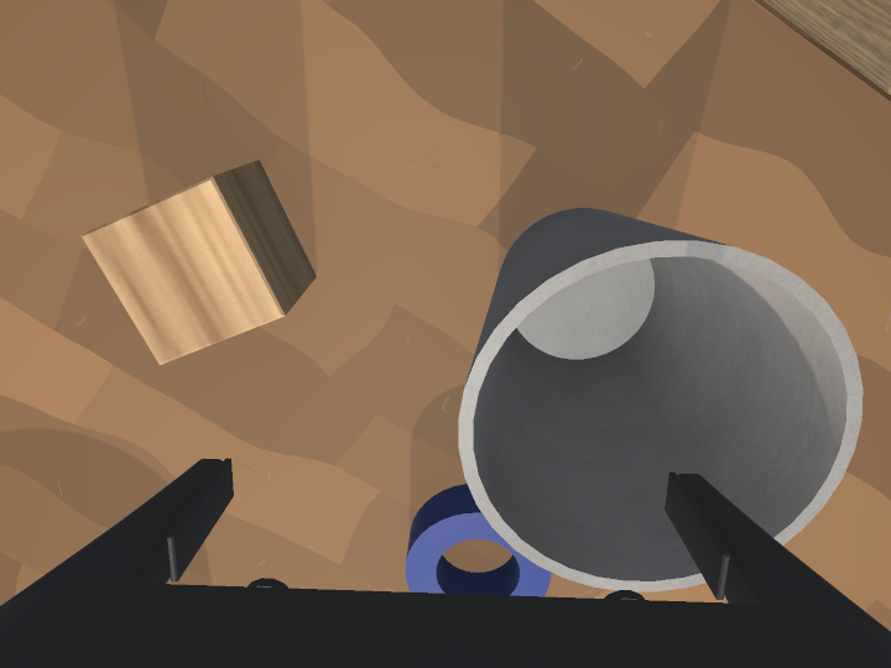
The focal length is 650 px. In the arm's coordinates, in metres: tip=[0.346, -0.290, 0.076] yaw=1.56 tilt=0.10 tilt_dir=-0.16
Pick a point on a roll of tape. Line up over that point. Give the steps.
Roll of tape: at (451, 527)
Going straight down, the gripper lands at: (459, 296)
Error right in the picture ≈ 0.000 m
Error up in the picture ≈ -0.084 m
Picture right, in the arm's axes = (cos(yaw), sin(yaw)) = (cos(1.56), sin(1.56)) = (0.011, 1.000)
Picture up, in the arm's axes = (-sin(yaw), cos(yaw)) = (-1.000, 0.011)
Move = error right * picture right + error up * picture up = 0.000 * (0.011, 1.000) + (-0.084) * (-1.000, 0.011) = (0.084, -0.001) m
New position = tip + move = (0.346, -0.290) + (0.084, -0.001) = (0.430, -0.291) m
Length of the move = sqrt(0.084^2 + (-0.001)^2) = 0.084 m
Lined up before moving (within 0.02 m)? 0.084 >= 0.02, so no
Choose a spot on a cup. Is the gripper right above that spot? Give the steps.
Cup: at (649, 396)
Going straight down, the gripper lands at: (459, 296)
Error right in the picture ≈ 0.059 m
Error up in the picture ≈ -0.018 m
Picture right, in the arm's axes = (cos(yaw), sin(yaw)) = (cos(1.56), sin(1.56)) = (0.011, 1.000)
Picture up, in the arm's axes = (-sin(yaw), cos(yaw)) = (-1.000, 0.011)
Move = error right * picture right + error up * picture up = 0.059 * (0.011, 1.000) + (-0.018) * (-1.000, 0.011) = (0.019, 0.059) m
New position = tip + move = (0.346, -0.290) + (0.019, 0.059) = (0.365, -0.231) m
Length of the move = sqrt(0.019^2 + 0.059^2) = 0.062 m
Lined up (within 0.02 m)? 0.062 >= 0.02, so no
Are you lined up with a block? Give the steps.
Block: at (204, 262)
Going straight down, the gripper lands at: (459, 296)
Error right in the picture ≈ -0.072 m
Error up in the picture ≈ 0.020 m
Picture right, in the arm's axes = (cos(yaw), sin(yaw)) = (cos(1.56), sin(1.56)) = (0.011, 1.000)
Picture up, in the arm's axes = (-sin(yaw), cos(yaw)) = (-1.000, 0.011)
Move = error right * picture right + error up * picture up = -0.072 * (0.011, 1.000) + 0.020 * (-1.000, 0.011) = (-0.021, -0.072) m
New position = tip + move = (0.346, -0.290) + (-0.021, -0.072) = (0.325, -0.362) m
Length of the move = sqrt((-0.021)^2 + (-0.072)^2) = 0.075 m
Lined up (within 0.02 m)? 0.075 >= 0.02, so no
